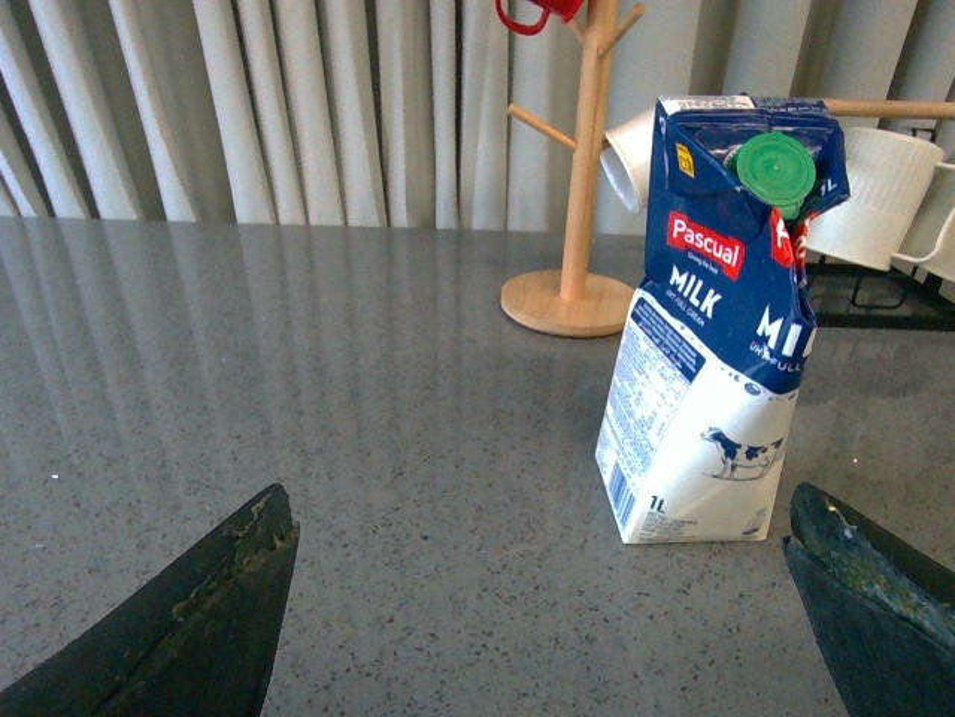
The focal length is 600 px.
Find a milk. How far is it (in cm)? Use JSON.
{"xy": [719, 323], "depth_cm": 24.1}
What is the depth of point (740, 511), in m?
0.277
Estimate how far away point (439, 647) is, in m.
0.243
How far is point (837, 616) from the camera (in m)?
0.086
